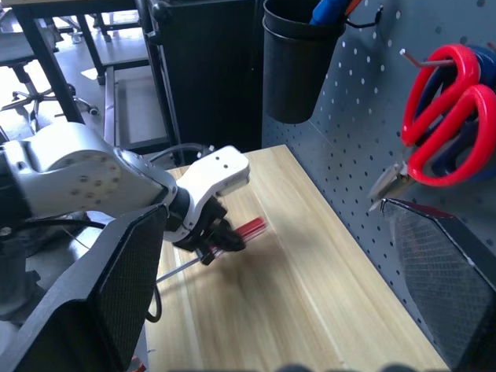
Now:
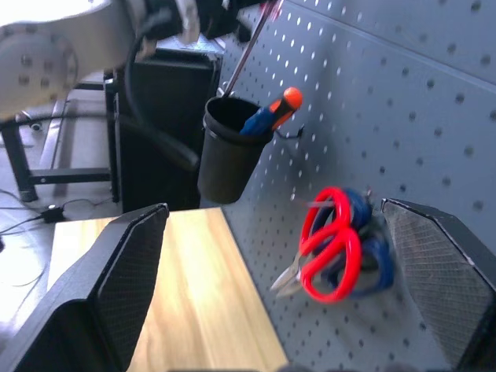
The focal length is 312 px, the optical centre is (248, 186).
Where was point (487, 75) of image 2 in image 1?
out of view
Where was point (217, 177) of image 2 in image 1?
[286, 90]
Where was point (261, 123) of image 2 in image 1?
[333, 6]
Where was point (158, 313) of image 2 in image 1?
hidden
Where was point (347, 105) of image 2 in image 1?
out of view
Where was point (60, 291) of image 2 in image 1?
on the gripper
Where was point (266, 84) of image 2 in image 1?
out of view
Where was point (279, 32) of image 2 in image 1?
out of view
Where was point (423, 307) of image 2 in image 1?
on the gripper
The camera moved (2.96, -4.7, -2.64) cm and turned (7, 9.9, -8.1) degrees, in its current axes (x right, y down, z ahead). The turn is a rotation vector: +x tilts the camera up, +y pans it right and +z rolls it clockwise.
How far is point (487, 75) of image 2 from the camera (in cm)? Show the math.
In image 1: out of view, so can't triangulate
Depth: about 17.6 cm
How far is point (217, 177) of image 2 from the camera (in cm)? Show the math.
In image 1: (286, 90)
Lens distortion: small
Corrected for the turn = (286, 90) rotated by (-7, -9.9, 8.1) degrees = (242, 133)
Disparity in y = 133 - 177 = -44 px
Pixels from centre = 133 - 186 = -53 px
Depth = (focal length * move down - pixels from centre * move ahead) / disparity = (312 * (-4.7) - (-53) * (-2.64)) / (-44) = (-1466.4 - 139.92) / (-44) = -1606.32 / (-44) = 36.5 cm
